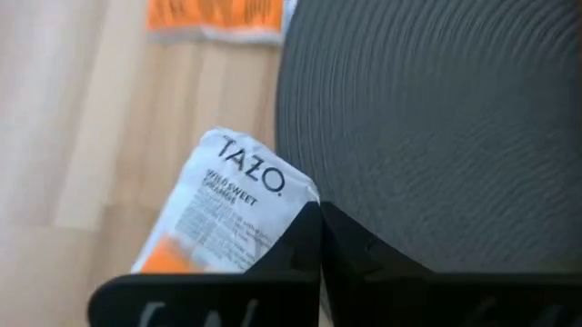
Question: From where the camera sits, does the surface at (87,102) lie nearer than the white tea sachet located at (223,213)?
Answer: No

Question: For this image, is the camera closer to the surface at (96,34) or not, when compared with the surface at (150,267)?
Answer: No

Question: Which is the more distant of the surface at (564,176) and the surface at (316,203)? Tell me briefly.
Answer: That's the surface at (564,176).

Question: So how far away from us is the surface at (111,162) in this picture? Roughly is fine. Tell me briefly.
Answer: Roughly 0.14 m.

Question: Work out how far the surface at (564,176) is from the white tea sachet located at (223,213). Roughly is fine. Tell me briefly.
Answer: Looks like 0.15 m.

Question: How much distance lies between the surface at (150,267) and the surface at (87,102), point to point? Roughly is fine. Tell me briefly.
Answer: The distance is about 0.09 m.

